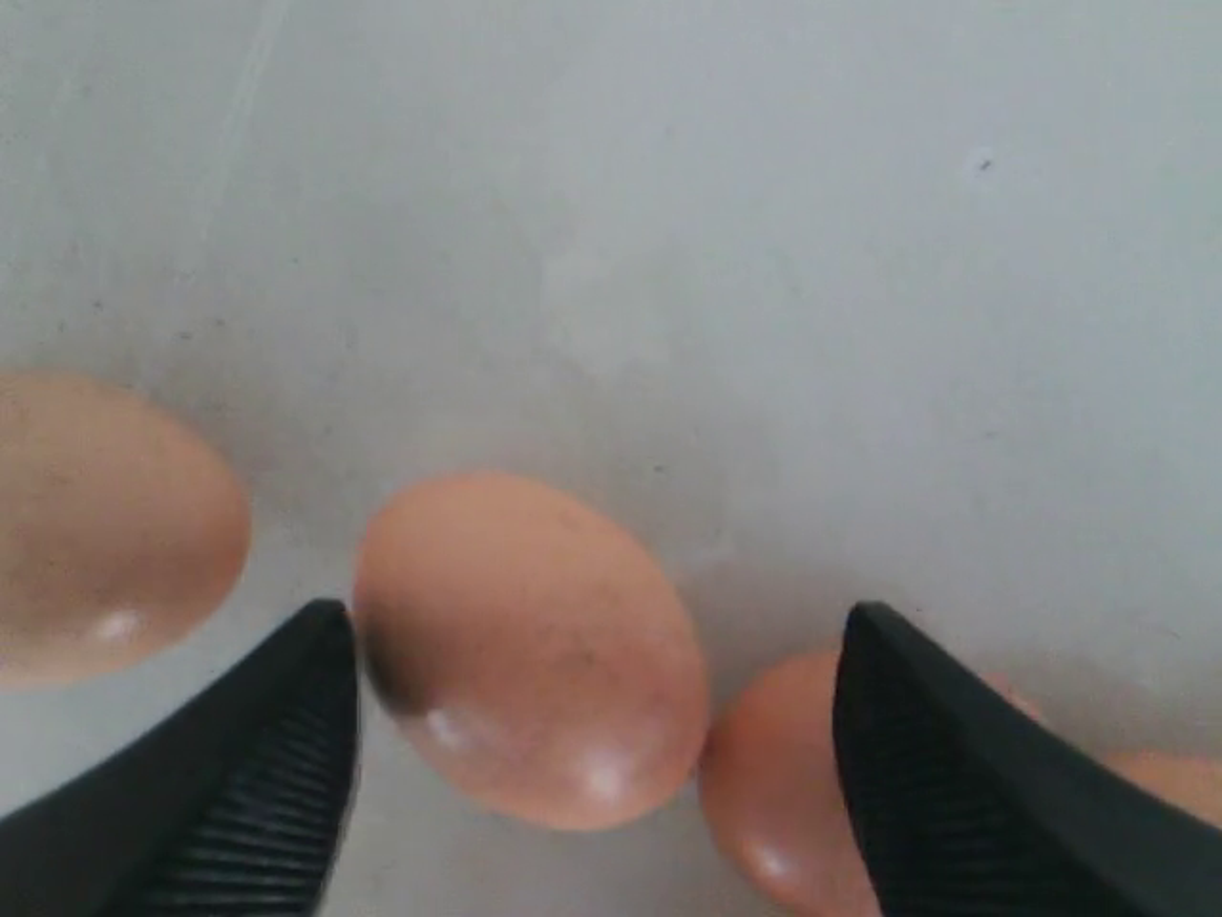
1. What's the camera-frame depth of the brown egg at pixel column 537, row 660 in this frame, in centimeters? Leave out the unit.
11.3
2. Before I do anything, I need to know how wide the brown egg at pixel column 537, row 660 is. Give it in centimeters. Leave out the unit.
3.8
